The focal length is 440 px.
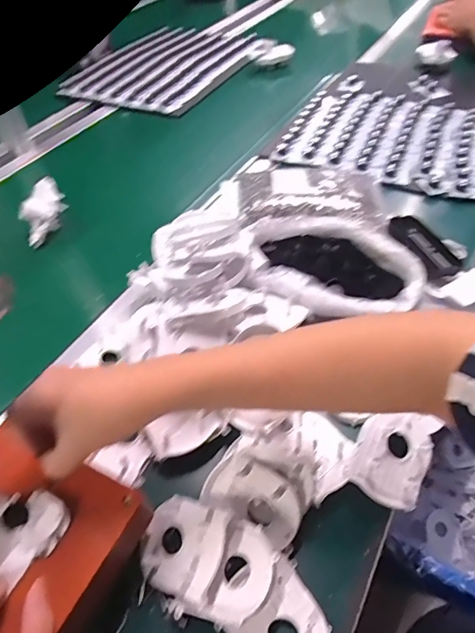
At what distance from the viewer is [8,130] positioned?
803 mm

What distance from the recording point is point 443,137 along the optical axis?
29.91 inches

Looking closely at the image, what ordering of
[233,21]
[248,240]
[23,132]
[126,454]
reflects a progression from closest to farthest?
[126,454] < [248,240] < [23,132] < [233,21]

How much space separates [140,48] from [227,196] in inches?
25.42

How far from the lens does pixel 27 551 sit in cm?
31.5

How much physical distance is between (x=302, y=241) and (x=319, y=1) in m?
1.395

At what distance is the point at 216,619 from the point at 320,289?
0.978 feet

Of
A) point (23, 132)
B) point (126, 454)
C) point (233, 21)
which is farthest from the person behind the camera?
point (233, 21)

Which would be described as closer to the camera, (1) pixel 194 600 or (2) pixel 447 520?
(1) pixel 194 600

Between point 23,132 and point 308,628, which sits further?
point 23,132

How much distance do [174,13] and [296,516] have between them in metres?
1.611

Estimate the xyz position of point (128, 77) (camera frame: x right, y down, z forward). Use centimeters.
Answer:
(-24.7, -54.1, 99.7)

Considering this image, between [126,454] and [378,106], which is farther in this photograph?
[378,106]

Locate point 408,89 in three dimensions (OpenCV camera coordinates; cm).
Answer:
(35.6, -47.2, 91.3)

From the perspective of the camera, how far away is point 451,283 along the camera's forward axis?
21.80 inches

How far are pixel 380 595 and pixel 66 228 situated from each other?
2.762 ft

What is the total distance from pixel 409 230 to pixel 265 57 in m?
0.651

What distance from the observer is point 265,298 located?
0.456 m

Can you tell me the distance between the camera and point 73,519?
1.068ft

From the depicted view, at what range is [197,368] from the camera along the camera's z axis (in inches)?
11.82

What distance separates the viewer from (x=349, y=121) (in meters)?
0.805

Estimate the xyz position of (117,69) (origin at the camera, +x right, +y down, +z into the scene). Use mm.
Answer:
(-280, -577, 1026)

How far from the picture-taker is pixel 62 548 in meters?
0.314
